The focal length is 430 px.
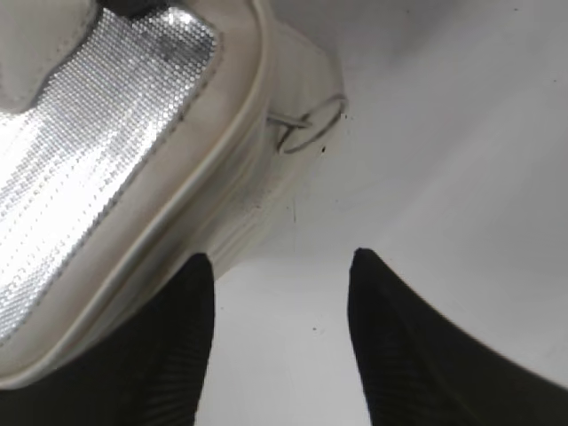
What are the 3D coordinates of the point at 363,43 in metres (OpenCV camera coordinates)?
(0.037, -0.074, 0.211)

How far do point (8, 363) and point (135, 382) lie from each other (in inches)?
3.18

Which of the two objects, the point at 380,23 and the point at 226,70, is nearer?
the point at 226,70

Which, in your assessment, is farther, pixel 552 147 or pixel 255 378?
pixel 255 378

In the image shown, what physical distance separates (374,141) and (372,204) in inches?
1.24

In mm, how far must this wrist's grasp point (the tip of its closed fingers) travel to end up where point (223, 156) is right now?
40

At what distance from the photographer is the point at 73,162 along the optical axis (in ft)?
0.364

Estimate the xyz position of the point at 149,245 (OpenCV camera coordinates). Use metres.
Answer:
(-0.035, 0.012, 0.111)

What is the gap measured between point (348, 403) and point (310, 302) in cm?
5.8

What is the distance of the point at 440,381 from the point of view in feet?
0.212

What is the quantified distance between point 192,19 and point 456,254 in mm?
165

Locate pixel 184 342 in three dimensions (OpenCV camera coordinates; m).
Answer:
(-0.021, 0.030, 0.090)

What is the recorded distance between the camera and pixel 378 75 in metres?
0.210

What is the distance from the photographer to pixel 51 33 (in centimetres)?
11.1

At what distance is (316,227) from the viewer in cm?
22.9

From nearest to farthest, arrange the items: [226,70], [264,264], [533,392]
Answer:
[533,392] → [226,70] → [264,264]

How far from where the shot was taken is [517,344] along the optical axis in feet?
0.675

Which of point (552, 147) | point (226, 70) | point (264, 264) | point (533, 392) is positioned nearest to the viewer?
point (533, 392)

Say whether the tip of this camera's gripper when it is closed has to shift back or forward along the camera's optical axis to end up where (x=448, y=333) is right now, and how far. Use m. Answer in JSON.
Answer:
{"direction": "back", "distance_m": 0.042}

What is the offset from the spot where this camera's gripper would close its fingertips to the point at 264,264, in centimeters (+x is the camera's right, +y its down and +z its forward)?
(-1.1, 1.2, 12.0)

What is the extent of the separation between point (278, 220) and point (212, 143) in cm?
13.5

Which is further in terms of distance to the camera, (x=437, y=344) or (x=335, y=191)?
(x=335, y=191)

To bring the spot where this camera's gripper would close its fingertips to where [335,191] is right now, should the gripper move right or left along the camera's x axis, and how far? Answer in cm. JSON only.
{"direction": "right", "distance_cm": 2.6}

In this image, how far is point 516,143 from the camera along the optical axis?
0.643 ft

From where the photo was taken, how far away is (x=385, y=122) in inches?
8.34

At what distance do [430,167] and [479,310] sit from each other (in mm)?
72

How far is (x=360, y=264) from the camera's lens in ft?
0.354
